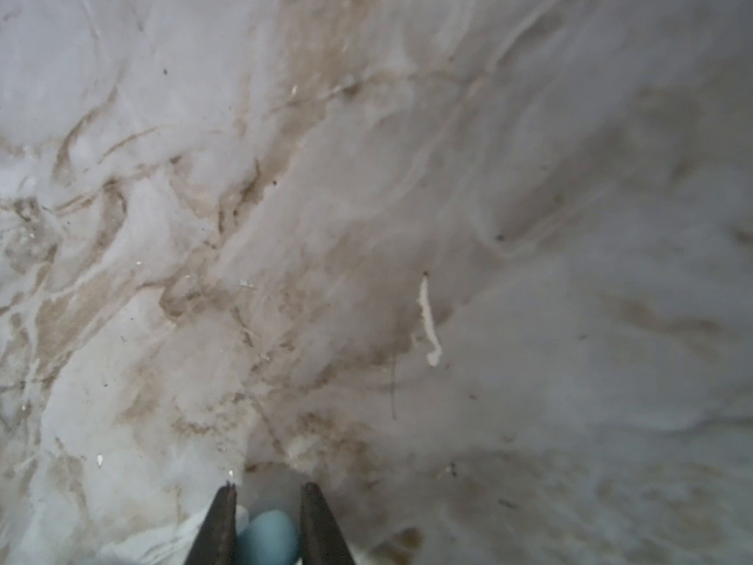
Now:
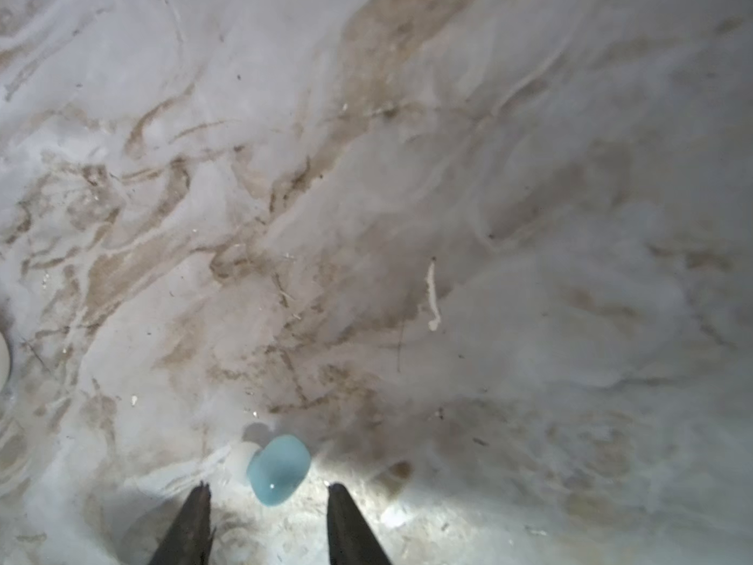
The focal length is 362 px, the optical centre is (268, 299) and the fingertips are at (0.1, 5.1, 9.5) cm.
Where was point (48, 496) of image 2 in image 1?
[30, 563]
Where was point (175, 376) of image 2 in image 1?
[139, 432]
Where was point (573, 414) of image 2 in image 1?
[634, 468]
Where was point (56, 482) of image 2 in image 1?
[35, 549]
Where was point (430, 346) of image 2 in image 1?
[431, 386]
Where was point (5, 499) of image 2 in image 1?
out of view
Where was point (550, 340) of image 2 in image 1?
[593, 370]
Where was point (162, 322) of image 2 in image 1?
[117, 372]
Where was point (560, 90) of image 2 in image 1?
[581, 25]
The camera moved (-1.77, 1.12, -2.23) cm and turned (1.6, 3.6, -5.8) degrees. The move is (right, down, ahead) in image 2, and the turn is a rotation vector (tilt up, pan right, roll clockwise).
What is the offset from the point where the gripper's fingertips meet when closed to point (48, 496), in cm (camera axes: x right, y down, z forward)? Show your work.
Match in image 1: (30, 563)
Lens distortion: small
With the camera's turn undone = (30, 563) rotated by (-1.6, -3.6, 5.8) degrees = (-38, 564)
Shift in x = -38 - 48 = -86 px
Pixels from centre = -38 - 268 = -306 px
Depth = (focal length * move right - pixels from centre * move ahead) / shift = (362 * (-1.77) - (-306) * (-2.23)) / (-86) = (-640.74 - 682.38) / (-86) = -1323.12 / (-86) = 15.4 cm
Right of the camera ≈ -9.4 cm
Down from the camera ≈ 7.9 cm
Offset = (right, down, depth) - fingertips = (-9.4, 7.9, 15.4) - (0.1, 5.1, 9.5) = (-9.5, 2.8, 5.9) cm
Would closing now pinch that exact spot? no
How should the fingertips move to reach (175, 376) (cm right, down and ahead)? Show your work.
Match in image 1: (139, 432)
Lens distortion: small
With the camera's turn undone = (139, 432) rotated by (-1.6, -3.6, 5.8) degrees = (97, 432)
Shift in x = 97 - 175 = -78 px
Pixels from centre = 97 - 268 = -171 px
Depth = (focal length * move right - pixels from centre * move ahead) / shift = (362 * (-1.77) - (-171) * (-2.23)) / (-78) = (-640.74 - 381.33) / (-78) = -1022.07 / (-78) = 13.1 cm
Right of the camera ≈ -3.4 cm
Down from the camera ≈ 2.6 cm
Offset = (right, down, depth) - fingertips = (-3.4, 2.6, 13.1) - (0.1, 5.1, 9.5) = (-3.5, -2.5, 3.6) cm
Would closing now pinch that exact spot? no
